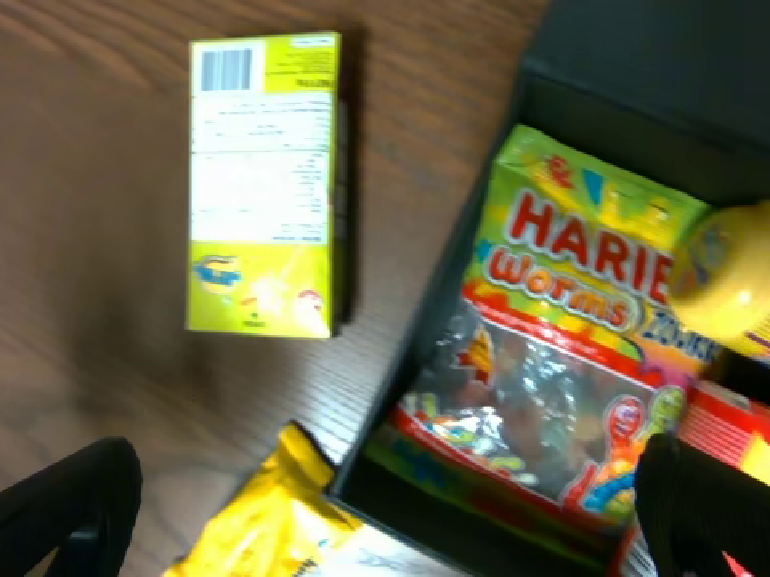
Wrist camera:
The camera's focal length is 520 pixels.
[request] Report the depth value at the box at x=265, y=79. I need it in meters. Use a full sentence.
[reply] The range from the camera to the box at x=265, y=79 is 0.247 m.
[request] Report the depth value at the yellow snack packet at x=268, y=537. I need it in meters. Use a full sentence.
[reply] The range from the camera to the yellow snack packet at x=268, y=537 is 0.264 m.
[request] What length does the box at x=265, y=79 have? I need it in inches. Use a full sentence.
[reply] Taking its longest dimension, the box at x=265, y=79 measures about 5.6 in.
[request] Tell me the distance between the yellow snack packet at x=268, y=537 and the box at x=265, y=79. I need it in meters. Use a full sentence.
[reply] A straight line from the yellow snack packet at x=268, y=537 to the box at x=265, y=79 would be 0.228 m long.
